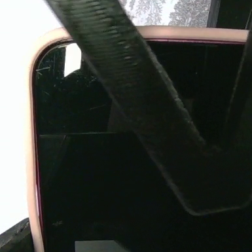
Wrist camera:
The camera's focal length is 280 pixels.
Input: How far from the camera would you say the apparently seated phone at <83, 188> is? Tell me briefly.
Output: Roughly 8.3 cm.
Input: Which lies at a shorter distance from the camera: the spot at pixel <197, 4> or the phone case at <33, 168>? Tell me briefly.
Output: The phone case at <33, 168>, it seems.
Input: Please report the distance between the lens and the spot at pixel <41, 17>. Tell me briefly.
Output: Close to 48.1 cm.
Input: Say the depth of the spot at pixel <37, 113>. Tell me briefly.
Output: Approximately 7.8 cm.
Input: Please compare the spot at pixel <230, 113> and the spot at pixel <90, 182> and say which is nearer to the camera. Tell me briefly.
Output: The spot at pixel <230, 113>.
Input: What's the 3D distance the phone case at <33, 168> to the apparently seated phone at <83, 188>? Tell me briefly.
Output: 1.5 cm
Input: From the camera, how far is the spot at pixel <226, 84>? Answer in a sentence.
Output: I'd say 7.8 cm.
